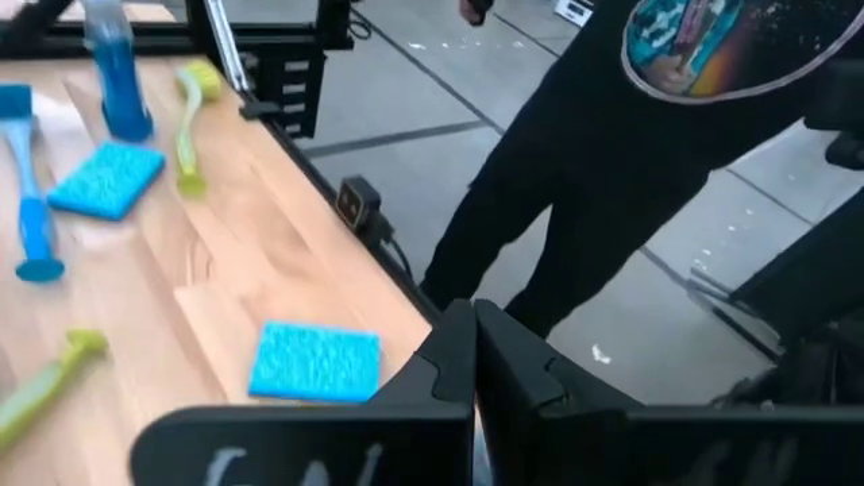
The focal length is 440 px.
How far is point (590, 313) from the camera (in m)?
1.773
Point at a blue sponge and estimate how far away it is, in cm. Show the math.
Pixel: (316, 362)
Endpoints: (257, 358), (378, 370)
Span in the image = √((378 - 257)² + (370 - 358)²) = 122 px
Physical span ≈ 10.2 cm
Distance = focal length · physical span / span in the image = 440 · 10.2 / 122 = 36.8 cm
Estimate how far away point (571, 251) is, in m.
0.942
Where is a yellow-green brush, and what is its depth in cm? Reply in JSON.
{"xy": [37, 393], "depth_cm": 29.8}
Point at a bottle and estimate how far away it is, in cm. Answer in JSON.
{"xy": [124, 112], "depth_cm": 49.0}
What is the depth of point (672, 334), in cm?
184.0
